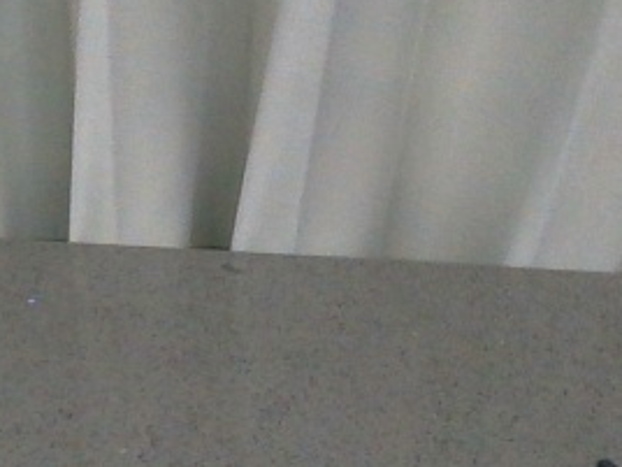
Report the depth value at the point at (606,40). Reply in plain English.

That's 61.9 centimeters.

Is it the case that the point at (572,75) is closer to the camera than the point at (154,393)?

no

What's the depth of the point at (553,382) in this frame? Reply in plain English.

58.6 centimeters.

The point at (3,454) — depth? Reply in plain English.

Somewhere near 47.1 centimeters.

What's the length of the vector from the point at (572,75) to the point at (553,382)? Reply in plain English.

I'd say 20.4 centimeters.

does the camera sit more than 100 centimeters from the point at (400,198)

no

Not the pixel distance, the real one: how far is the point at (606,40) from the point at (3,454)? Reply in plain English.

Straight line: 44.6 centimeters.

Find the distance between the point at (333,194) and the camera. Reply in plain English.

67.3 centimeters from the camera.

